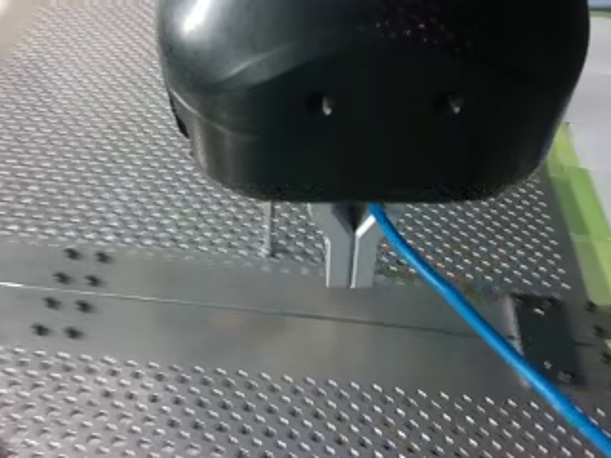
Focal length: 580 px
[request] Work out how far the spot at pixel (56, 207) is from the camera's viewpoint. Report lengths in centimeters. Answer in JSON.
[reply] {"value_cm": 63.4}
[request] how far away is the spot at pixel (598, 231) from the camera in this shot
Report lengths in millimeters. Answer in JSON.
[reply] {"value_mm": 661}
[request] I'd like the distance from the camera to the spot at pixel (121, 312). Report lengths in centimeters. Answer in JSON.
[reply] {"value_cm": 54.9}
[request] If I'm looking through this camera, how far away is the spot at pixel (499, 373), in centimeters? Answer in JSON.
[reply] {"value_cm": 53.1}
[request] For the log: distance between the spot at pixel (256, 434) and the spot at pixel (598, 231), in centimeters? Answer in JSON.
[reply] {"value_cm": 44.8}
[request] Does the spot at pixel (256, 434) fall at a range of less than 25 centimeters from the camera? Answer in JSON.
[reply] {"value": false}
